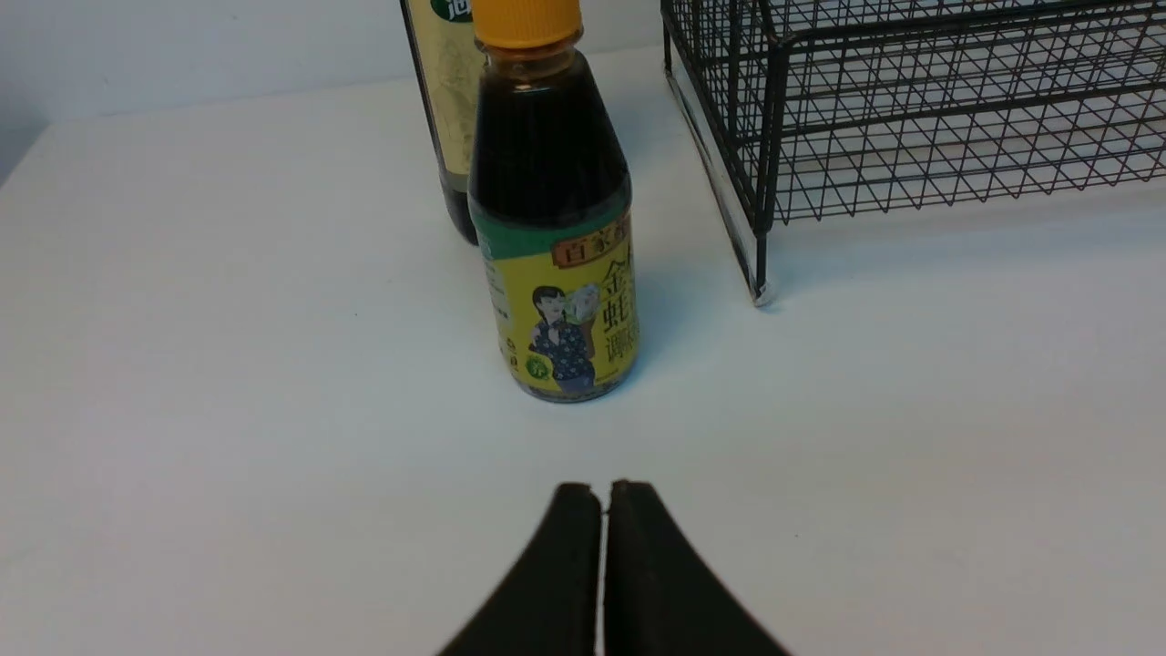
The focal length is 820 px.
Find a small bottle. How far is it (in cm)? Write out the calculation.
Position in the image: (555, 226)
Edge pixels: (469, 204), (631, 196)
Span in the image = √((631 − 469)² + (204 − 196)²) = 162 px
True span ≈ 5.5 cm
Distance from the camera = focal length × true span ÷ span in the image = 820 × 5.5 ÷ 162 = 27.8 cm
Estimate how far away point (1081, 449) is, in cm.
29.9
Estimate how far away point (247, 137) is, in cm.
50.7
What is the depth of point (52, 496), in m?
0.31
